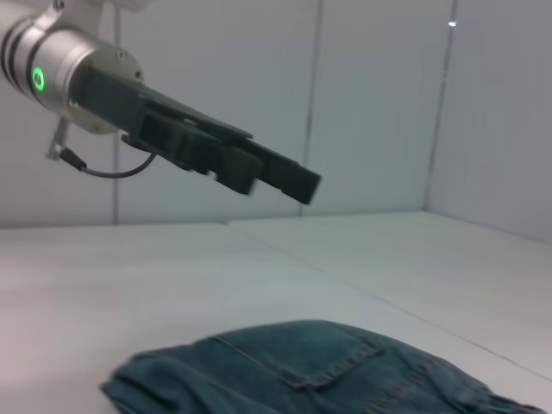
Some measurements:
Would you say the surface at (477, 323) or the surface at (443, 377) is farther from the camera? The surface at (477, 323).
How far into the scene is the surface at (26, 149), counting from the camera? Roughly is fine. 766mm.
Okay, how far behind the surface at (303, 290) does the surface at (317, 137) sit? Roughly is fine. 343mm.
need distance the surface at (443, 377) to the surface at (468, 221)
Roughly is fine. 848mm.
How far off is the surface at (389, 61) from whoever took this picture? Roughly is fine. 1044mm.
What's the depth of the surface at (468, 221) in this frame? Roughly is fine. 1182mm.
